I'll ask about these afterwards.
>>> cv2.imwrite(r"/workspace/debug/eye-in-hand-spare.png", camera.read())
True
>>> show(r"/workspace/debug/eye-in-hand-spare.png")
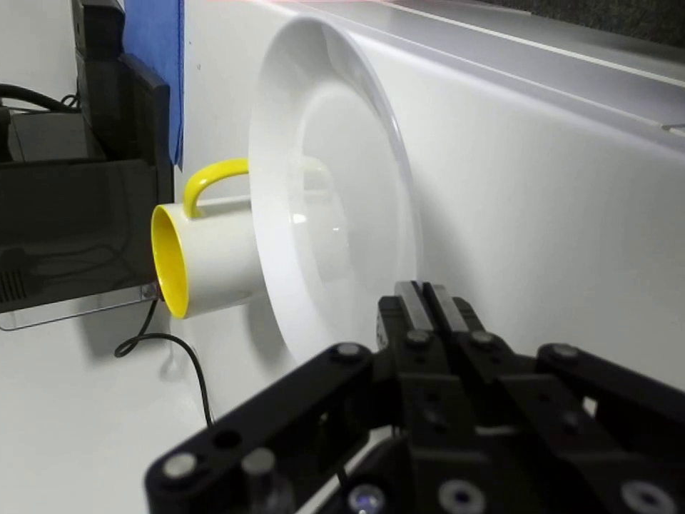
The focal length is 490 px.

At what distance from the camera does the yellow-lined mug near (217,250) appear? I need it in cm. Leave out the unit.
31.5
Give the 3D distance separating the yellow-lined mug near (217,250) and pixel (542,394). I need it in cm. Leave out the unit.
25.0
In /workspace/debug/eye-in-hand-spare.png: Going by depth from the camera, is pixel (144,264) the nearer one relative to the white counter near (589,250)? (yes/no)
no
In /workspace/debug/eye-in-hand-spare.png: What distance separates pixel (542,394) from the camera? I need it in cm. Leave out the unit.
9.9
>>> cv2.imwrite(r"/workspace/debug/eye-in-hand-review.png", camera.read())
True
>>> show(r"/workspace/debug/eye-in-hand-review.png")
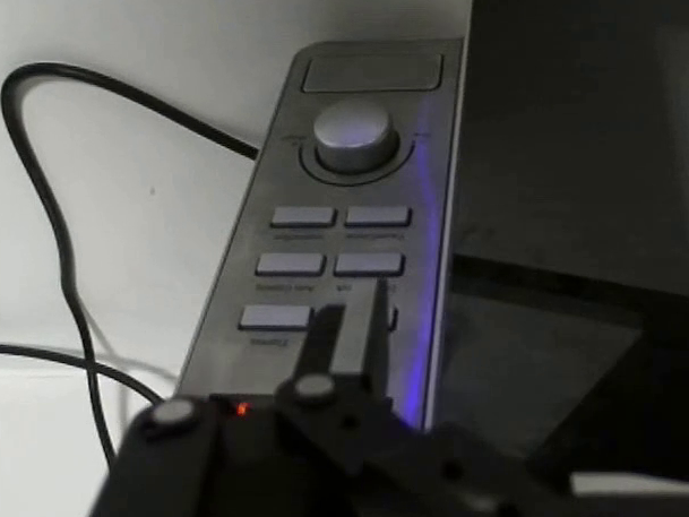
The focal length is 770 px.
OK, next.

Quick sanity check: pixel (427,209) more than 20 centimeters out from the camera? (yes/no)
yes
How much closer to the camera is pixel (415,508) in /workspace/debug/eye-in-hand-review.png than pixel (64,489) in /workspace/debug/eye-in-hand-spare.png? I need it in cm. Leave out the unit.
52.4
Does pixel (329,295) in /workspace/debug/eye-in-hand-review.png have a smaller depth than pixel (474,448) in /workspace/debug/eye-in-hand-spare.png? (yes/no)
no
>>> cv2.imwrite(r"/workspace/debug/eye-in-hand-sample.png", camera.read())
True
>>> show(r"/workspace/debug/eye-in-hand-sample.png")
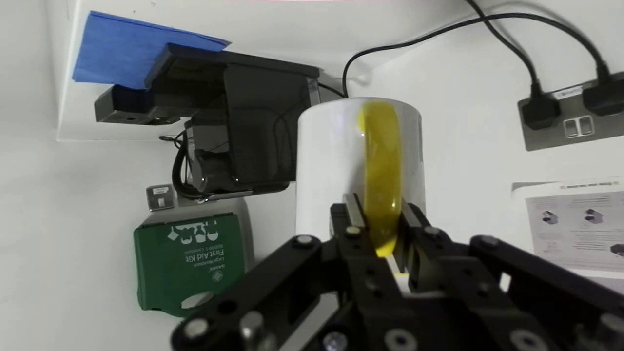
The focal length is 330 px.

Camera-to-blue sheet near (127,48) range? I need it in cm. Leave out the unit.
53.9
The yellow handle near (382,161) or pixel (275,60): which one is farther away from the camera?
pixel (275,60)
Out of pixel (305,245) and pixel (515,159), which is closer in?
pixel (305,245)
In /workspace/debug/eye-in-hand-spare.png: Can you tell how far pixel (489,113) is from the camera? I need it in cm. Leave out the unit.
21.7
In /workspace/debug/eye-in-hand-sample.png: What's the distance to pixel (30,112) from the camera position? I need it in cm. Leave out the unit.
101.7
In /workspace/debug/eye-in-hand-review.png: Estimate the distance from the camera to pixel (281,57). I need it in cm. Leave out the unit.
38.7
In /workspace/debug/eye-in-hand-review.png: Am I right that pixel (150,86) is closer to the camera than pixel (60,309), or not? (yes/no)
yes
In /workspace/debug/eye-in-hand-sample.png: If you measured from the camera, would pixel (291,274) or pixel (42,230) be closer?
pixel (291,274)
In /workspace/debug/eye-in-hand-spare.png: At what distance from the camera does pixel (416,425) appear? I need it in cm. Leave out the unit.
8.7
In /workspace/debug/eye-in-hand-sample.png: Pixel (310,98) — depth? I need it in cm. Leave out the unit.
71.5
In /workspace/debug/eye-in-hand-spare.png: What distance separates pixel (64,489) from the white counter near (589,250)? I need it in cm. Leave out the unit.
68.5
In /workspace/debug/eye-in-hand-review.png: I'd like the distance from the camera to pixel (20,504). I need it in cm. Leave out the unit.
59.9
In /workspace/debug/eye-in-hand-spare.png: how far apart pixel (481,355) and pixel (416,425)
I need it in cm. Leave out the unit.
3.9
